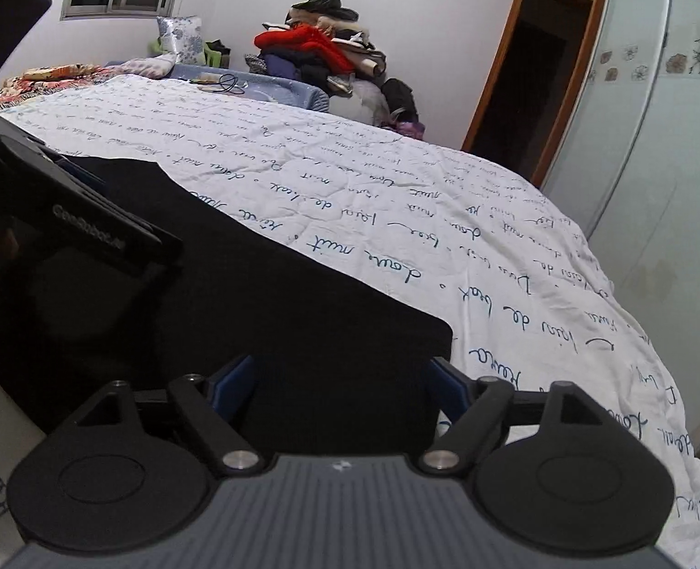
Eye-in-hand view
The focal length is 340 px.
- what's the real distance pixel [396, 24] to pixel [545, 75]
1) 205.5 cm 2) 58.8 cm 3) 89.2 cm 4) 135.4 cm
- 1
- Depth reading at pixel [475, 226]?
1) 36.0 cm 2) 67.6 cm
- 1
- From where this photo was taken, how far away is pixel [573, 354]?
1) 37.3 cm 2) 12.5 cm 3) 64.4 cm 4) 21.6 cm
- 4
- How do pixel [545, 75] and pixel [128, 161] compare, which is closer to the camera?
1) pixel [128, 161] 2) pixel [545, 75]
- 1
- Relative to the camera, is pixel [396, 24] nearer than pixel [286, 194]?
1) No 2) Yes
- 1
